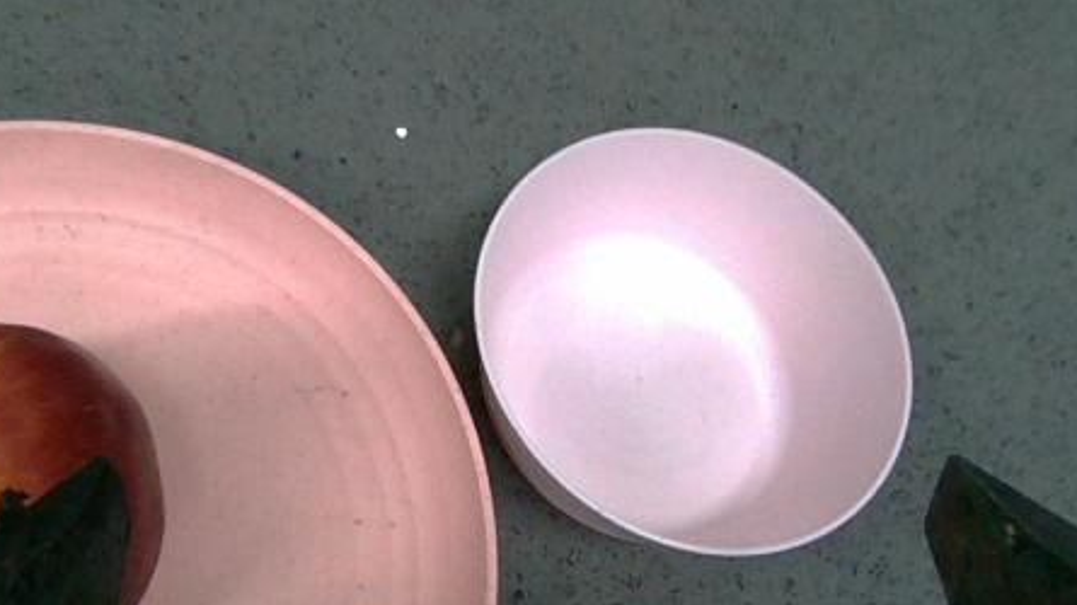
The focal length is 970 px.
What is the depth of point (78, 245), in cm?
26.4
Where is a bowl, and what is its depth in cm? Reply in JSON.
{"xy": [690, 325], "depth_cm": 29.8}
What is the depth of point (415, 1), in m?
0.345
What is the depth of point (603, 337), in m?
0.292
